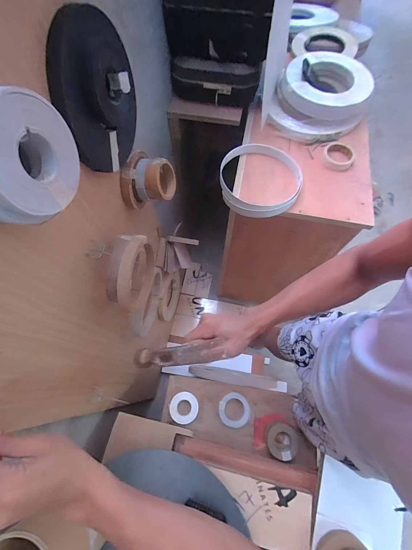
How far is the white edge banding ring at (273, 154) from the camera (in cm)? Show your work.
Edges: (219, 180), (303, 180)
True span ≈ 24.5 cm
Span in pixels = 303 − 219 = 84 px
Focal length ≈ 250 px
Distance from the camera = focal length × true span ÷ span in pixels = 250 × 24.5 ÷ 84 = 72.9 cm
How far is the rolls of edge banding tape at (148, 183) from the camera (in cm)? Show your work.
Edges: (138, 151), (138, 209)
True span ≈ 14.2 cm
Span in pixels = 209 − 151 = 58 px
Distance from the camera = focal length × true span ÷ span in pixels = 250 × 14.2 ÷ 58 = 61.2 cm
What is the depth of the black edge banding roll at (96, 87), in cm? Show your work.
Edges: (77, 3), (105, 172)
True span ≈ 29.8 cm
Span in pixels = √((105 − 77)² + (172 − 3)²) = 171 px
Distance from the camera = focal length × true span ÷ span in pixels = 250 × 29.8 ÷ 171 = 43.6 cm
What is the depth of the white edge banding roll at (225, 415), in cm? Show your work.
Edges: (234, 391), (234, 429)
True span ≈ 11.3 cm
Span in pixels = 429 − 391 = 38 px
Distance from the camera = focal length × true span ÷ span in pixels = 250 × 11.3 ÷ 38 = 74.3 cm
